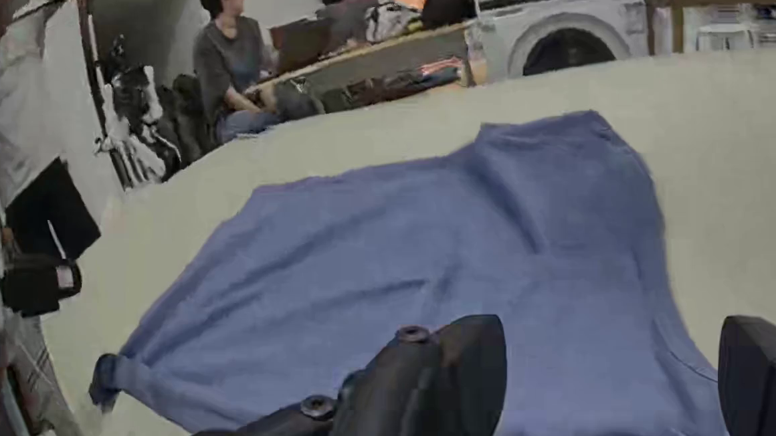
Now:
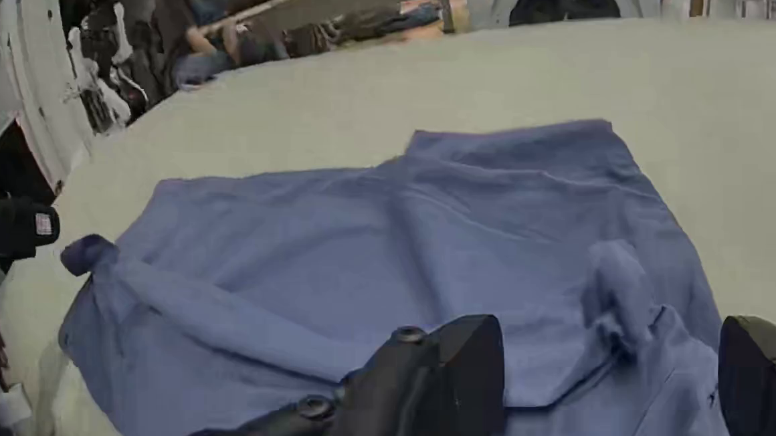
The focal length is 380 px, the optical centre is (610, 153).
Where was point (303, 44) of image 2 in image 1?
[333, 105]
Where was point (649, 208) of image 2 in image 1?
[619, 148]
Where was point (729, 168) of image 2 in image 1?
[677, 136]
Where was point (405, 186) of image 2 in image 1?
[480, 152]
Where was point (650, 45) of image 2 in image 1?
[634, 77]
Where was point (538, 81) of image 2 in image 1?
[552, 107]
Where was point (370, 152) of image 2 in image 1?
[441, 154]
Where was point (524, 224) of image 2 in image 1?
[550, 161]
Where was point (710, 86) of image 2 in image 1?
[673, 97]
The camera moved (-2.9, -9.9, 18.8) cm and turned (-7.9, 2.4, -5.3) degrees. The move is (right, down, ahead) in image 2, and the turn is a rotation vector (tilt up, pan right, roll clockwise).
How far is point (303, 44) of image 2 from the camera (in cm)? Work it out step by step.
In image 1: (333, 105)
Lens distortion: too large to triangulate
Depth ~ 121.1 cm
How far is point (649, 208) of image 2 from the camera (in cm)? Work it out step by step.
In image 1: (619, 148)
Lens distortion: small
Without the rotation = (619, 148) rotated by (7.9, -2.4, 5.3) degrees = (606, 95)
Disparity in y = 95 - 208 = -113 px
Pixels from centre = 95 - 153 = -58 px
Depth = (focal length * move down - pixels from centre * move ahead) / disparity = (380 * (-9.9) - (-58) * 18.8) / (-113) = (-3762 - (-1090.4)) / (-113) = -2671.6 / (-113) = 23.6 cm
